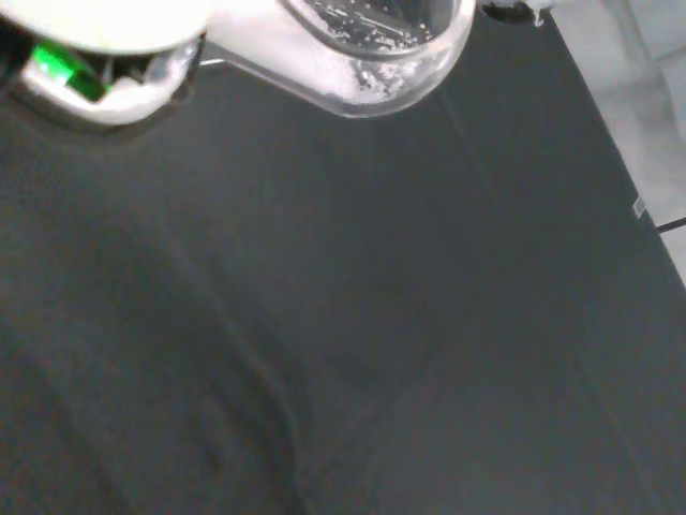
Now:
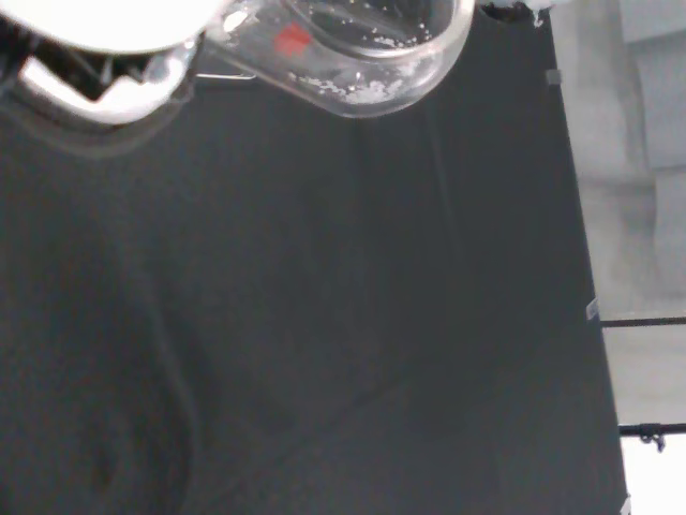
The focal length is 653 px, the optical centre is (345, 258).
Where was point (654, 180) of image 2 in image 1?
[661, 71]
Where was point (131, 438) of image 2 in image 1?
[227, 422]
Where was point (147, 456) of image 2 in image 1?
[248, 436]
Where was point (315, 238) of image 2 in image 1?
[346, 197]
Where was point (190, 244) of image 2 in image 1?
[228, 227]
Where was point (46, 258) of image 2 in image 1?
[98, 268]
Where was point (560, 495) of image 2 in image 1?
[660, 396]
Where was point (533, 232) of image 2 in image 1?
[556, 145]
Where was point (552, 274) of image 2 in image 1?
[588, 182]
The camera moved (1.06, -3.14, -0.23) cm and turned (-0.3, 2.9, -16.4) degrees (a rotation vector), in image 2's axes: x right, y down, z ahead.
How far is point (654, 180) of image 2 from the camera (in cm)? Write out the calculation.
In image 1: (661, 71)
Lens distortion: small
Without the rotation = (661, 71) rotated by (0.3, -2.9, 16.4) degrees = (661, 162)
Shift in y = 162 − 180 = -18 px
Pixels from centre = 162 − 258 = -96 px
Depth = (focal length × move down − pixels from centre × move ahead) / shift = (653 × (-3.14) − (-96) × (-0.23)) / (-18) = (-2050.42 − 22.08) / (-18) = -2072.5 / (-18) = 115.1 cm
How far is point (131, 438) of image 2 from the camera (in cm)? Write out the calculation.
In image 1: (227, 422)
Lens distortion: small
Without the rotation = (227, 422) rotated by (0.3, -2.9, 16.4) degrees = (151, 375)
Shift in y = 375 − 438 = -63 px
Pixels from centre = 375 − 258 = 117 px
Depth = (focal length × move down − pixels from centre × move ahead) / shift = (653 × (-3.14) − 117 × (-0.23)) / (-63) = (-2050.42 − (-26.91)) / (-63) = -2023.51 / (-63) = 32.1 cm
